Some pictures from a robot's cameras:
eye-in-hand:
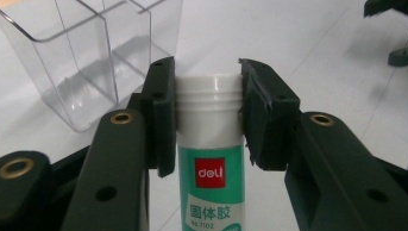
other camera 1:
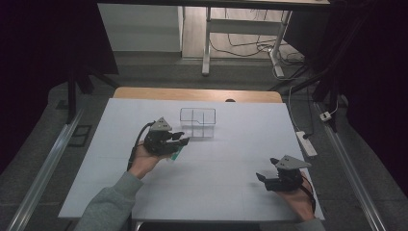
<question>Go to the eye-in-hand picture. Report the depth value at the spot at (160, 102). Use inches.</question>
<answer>3.1 inches.</answer>
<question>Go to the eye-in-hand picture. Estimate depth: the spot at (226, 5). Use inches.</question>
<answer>13.8 inches.</answer>
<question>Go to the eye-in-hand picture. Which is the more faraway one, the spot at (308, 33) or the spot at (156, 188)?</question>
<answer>The spot at (308, 33).</answer>
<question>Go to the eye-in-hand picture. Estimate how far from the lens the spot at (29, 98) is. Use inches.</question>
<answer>8.9 inches.</answer>
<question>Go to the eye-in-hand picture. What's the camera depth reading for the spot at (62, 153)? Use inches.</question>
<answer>8.0 inches.</answer>
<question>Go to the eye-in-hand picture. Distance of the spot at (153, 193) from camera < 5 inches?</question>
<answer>No.</answer>
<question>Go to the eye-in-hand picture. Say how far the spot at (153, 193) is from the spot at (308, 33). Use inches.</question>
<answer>11.3 inches.</answer>
